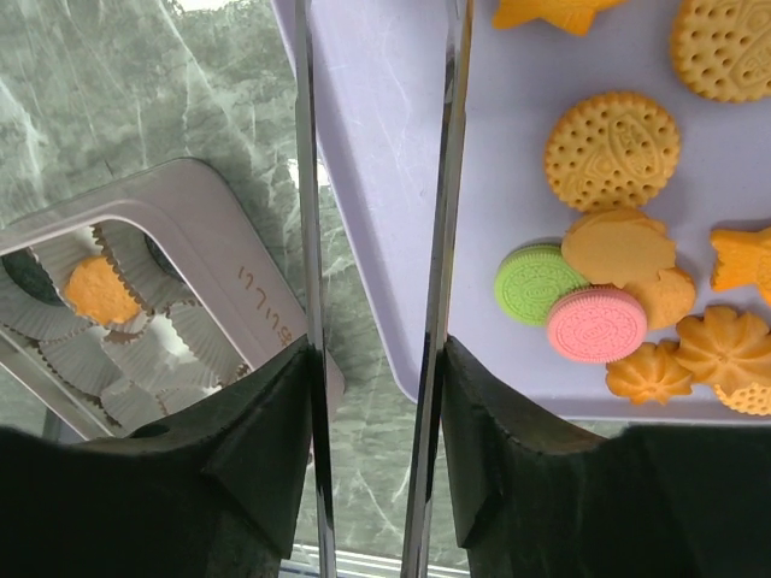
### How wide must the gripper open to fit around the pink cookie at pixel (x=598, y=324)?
1.7 inches or so.

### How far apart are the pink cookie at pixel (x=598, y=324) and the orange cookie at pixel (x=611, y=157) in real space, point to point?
~3.1 inches

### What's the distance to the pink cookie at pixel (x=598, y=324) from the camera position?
Roughly 8.6 inches from the viewpoint.

